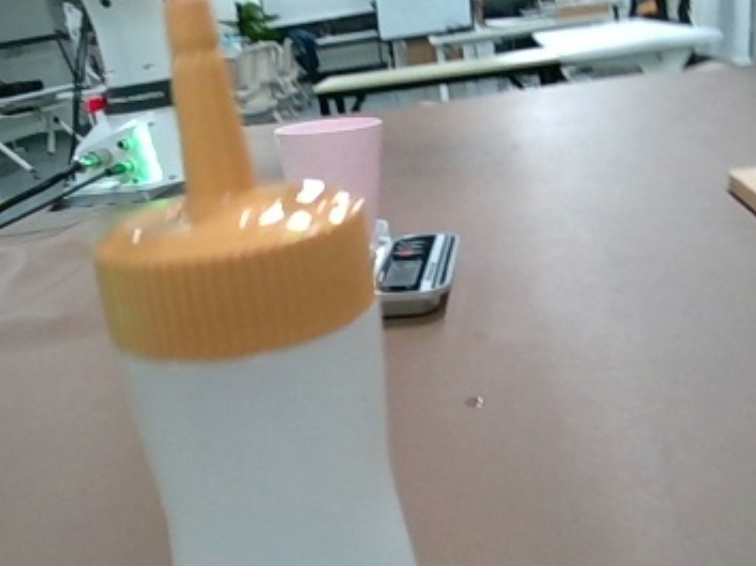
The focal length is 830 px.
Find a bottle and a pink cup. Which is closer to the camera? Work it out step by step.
Bottle: pixel (238, 289), depth ≈ 13.3 cm
Pink cup: pixel (338, 150), depth ≈ 57.2 cm
Compare the depths: 13.3 < 57.2
Closer: bottle
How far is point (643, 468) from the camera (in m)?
0.34
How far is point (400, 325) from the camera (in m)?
0.54
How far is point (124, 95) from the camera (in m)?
1.15
